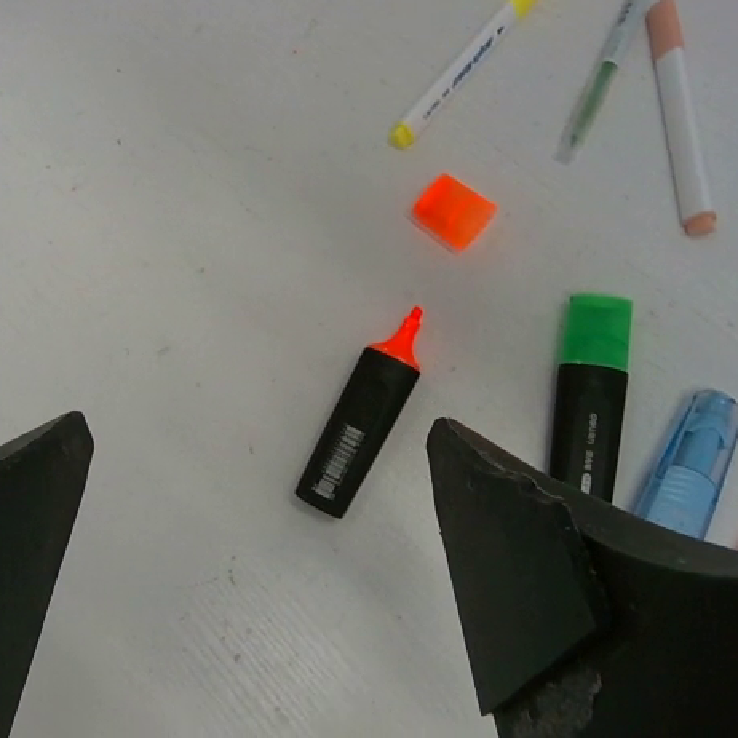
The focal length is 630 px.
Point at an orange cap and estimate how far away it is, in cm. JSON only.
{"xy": [454, 214], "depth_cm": 29.1}
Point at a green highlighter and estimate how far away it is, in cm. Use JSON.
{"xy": [596, 334], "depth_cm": 26.2}
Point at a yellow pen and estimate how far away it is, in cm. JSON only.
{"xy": [412, 126], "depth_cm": 31.1}
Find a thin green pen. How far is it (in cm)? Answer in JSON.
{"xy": [582, 119], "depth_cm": 30.1}
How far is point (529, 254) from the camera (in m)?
0.29
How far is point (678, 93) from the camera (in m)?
0.29
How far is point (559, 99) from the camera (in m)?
0.31
